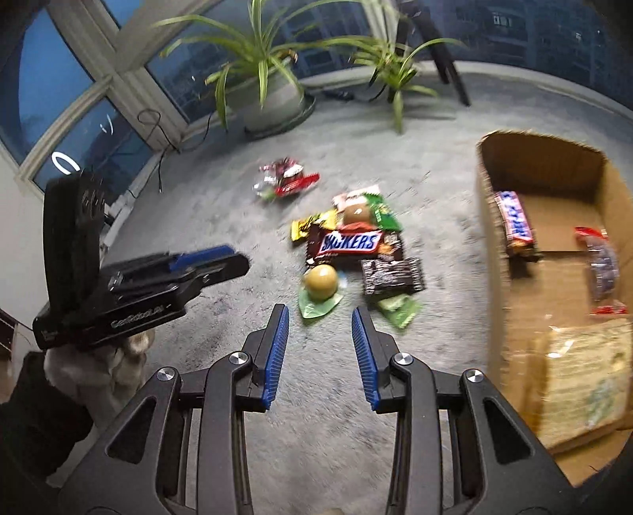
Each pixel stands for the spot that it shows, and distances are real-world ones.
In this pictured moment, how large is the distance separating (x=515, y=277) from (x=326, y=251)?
0.550 feet

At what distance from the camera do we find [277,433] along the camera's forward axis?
15.6cm

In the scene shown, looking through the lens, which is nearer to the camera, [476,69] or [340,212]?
[340,212]

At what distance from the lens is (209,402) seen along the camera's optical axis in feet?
0.18

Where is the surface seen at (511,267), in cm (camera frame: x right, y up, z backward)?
(15.7, -1.4, -15.2)

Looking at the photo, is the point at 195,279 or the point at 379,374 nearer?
the point at 379,374

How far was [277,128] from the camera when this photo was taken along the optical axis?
0.38 metres

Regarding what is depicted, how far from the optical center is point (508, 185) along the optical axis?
0.18m

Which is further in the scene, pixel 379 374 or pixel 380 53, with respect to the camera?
pixel 380 53

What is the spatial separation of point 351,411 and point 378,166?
0.25 m

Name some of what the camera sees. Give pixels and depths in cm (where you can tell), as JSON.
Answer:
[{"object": "dark stand leg", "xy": [451, 67], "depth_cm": 23.7}, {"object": "red wrapped snack", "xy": [289, 178], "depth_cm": 26.9}, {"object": "red-ended clear packet", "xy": [601, 266]}, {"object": "cracker pack", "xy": [582, 380]}, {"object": "cardboard box", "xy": [495, 277]}, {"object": "large potted plant", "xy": [269, 99]}]

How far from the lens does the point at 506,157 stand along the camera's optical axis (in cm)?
16.3

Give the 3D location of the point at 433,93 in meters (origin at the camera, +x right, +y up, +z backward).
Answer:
(0.156, 0.211, -0.251)

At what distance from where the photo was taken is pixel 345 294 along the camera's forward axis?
20.3cm

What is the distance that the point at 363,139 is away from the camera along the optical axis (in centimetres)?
30.3

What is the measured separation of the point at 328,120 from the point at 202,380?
0.40m

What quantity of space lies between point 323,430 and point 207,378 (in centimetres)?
13.1

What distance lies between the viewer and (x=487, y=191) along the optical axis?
131mm
